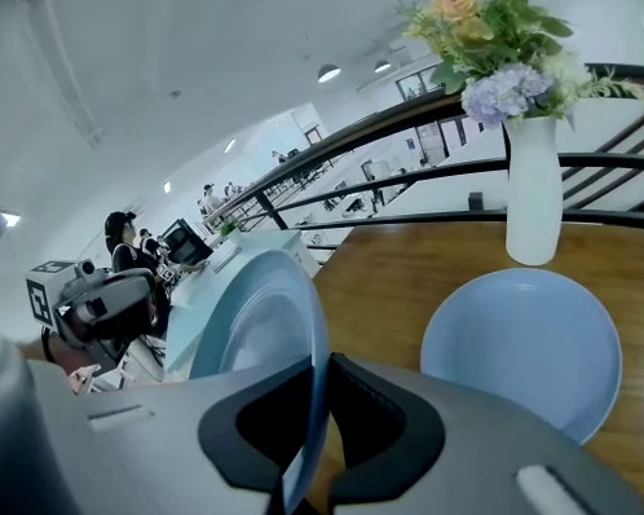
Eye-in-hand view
distance from camera to the point at 193,322, in cm? Return JSON. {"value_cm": 75.1}
What's the z-distance of the plate near 255,326 from the camera, in cm? Return JSON. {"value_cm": 17.8}
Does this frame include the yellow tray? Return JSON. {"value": false}
depth from camera for the point at 498,205
I need it in cm. Return JSON. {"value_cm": 154.6}
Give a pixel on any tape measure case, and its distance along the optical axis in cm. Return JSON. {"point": null, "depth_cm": null}
